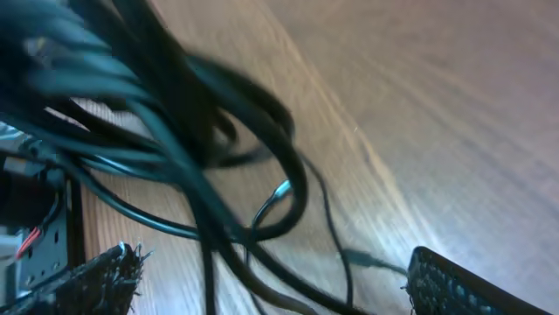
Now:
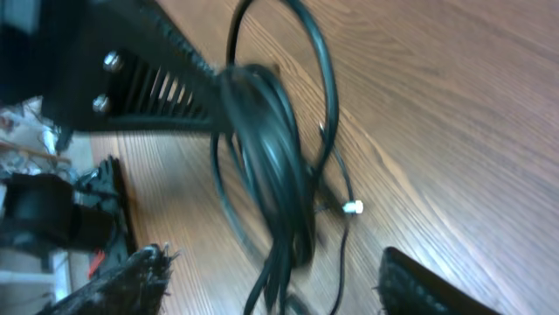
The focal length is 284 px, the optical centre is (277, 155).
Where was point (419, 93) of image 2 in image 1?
[423, 84]
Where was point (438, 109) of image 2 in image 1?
[442, 106]
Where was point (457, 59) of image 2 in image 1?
[471, 50]
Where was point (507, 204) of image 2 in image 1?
[510, 226]
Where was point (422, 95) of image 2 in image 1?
[425, 88]
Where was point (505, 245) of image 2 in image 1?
[500, 275]
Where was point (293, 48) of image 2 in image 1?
[285, 18]
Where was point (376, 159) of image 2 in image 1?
[362, 156]
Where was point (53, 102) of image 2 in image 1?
moved
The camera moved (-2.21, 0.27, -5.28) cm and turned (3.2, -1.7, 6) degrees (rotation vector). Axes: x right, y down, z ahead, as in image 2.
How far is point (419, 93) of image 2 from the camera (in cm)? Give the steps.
Match in image 1: (423, 84)
Lens distortion: small
Without the rotation = (423, 84) rotated by (-3.2, 1.7, -6) degrees = (424, 84)
Parallax in y = 84 - 93 = -9 px, too small to triangulate
Depth ≈ 35.8 cm
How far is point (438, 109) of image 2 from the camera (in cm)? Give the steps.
Match in image 1: (442, 106)
Lens distortion: small
Without the rotation = (442, 106) rotated by (-3.2, 1.7, -6) degrees = (446, 104)
Parallax in x = 446 - 438 = 8 px, too small to triangulate
Depth ≈ 34.0 cm
